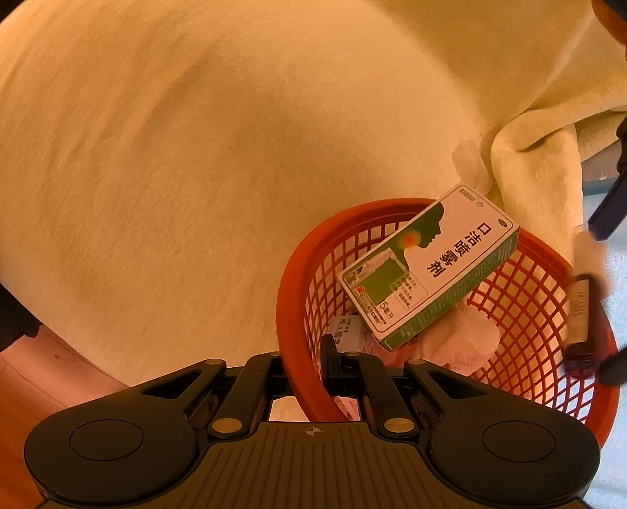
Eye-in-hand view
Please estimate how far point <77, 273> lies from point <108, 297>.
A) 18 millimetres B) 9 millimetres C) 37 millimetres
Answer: C)
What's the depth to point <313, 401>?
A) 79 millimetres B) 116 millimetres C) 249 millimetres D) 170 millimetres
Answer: A)
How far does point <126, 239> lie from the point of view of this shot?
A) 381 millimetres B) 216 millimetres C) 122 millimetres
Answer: B)
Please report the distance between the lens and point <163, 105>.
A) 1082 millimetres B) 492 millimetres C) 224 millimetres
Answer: C)
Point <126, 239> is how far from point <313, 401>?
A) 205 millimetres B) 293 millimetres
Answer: A)
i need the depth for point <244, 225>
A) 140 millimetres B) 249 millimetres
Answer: B)
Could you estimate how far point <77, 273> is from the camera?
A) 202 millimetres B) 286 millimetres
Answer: A)
